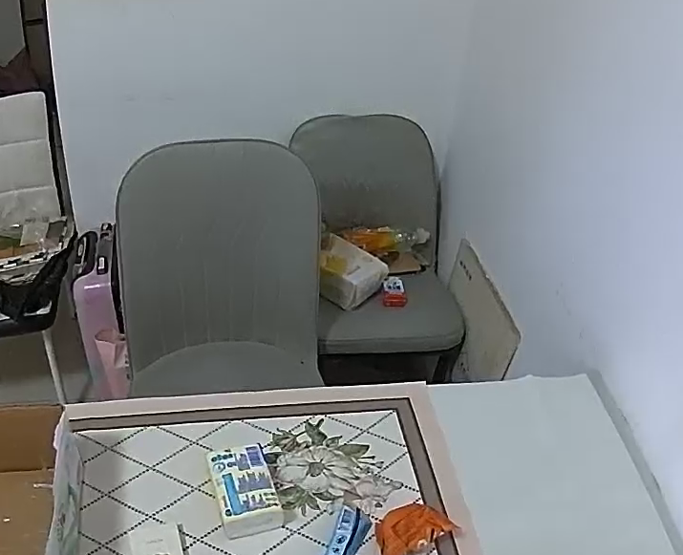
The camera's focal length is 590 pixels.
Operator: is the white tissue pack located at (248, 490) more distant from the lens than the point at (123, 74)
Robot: No.
